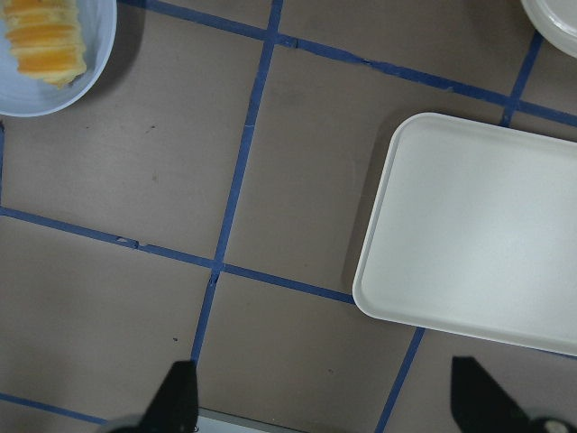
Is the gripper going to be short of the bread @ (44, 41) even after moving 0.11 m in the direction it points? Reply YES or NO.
YES
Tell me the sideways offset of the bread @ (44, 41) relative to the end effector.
0.223 m left
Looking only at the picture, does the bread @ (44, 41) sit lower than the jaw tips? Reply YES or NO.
NO
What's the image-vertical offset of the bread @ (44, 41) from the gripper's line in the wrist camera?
0.184 m up
